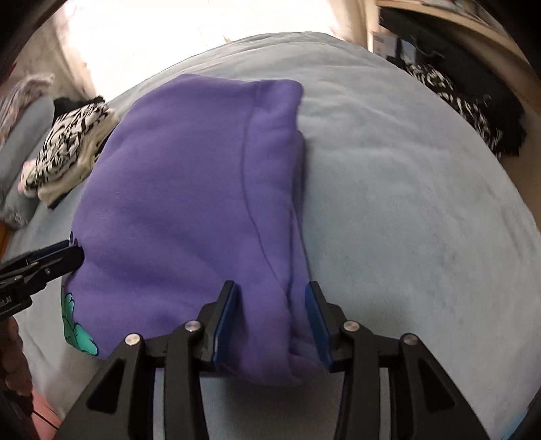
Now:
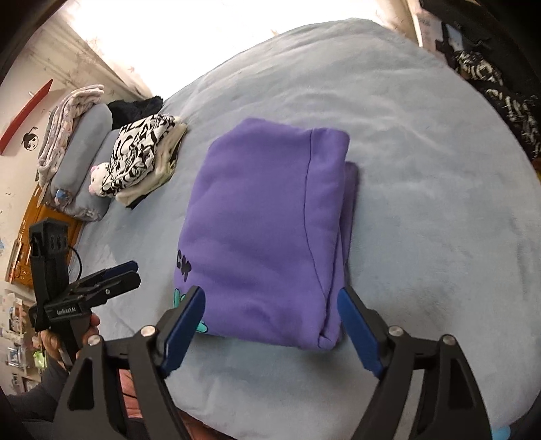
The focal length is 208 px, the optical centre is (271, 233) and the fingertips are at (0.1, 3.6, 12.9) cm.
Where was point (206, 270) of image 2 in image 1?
[98, 257]
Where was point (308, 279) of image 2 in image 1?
[253, 265]
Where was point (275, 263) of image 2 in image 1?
[200, 243]
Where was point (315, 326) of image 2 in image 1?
[278, 338]
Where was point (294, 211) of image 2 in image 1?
[229, 168]
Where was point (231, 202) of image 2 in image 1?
[146, 160]
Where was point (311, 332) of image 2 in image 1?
[271, 349]
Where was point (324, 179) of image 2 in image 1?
[272, 125]
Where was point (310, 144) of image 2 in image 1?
[255, 95]
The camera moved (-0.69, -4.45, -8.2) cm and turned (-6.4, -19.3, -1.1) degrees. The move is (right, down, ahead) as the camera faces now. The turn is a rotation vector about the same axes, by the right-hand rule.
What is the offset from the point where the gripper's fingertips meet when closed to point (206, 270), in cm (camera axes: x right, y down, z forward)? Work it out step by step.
In image 1: (98, 257)
Lens distortion: large, but it mostly cancels out here
Corrected for the turn = (98, 257) rotated by (6.4, 19.3, 1.1) degrees = (194, 229)
Shift in y = 229 - 270 = -41 px
Pixels from centre = 229 - 233 = -4 px
Depth = (focal length * move down - pixels from centre * move ahead) / shift = (208 * (-4.45) - (-4) * (-8.2)) / (-41) = (-925.6 - 32.8) / (-41) = -958.4 / (-41) = 23.4 cm
Right of the camera: about -7.7 cm
Down from the camera: about 4.4 cm
Offset = (right, down, depth) - fingertips = (-7.7, 4.4, 23.4) - (0.1, 3.6, 12.9) = (-7.8, 0.8, 10.5) cm
Between the fingers? no
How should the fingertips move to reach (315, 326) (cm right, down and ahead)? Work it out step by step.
In image 1: (278, 338)
Lens distortion: too large to triangulate
Depth: about 18.0 cm
Right of the camera: about 4.2 cm
Down from the camera: about 8.8 cm
Offset = (right, down, depth) - fingertips = (4.2, 8.8, 18.0) - (0.1, 3.6, 12.9) = (4.1, 5.2, 5.1) cm
Between the fingers? no
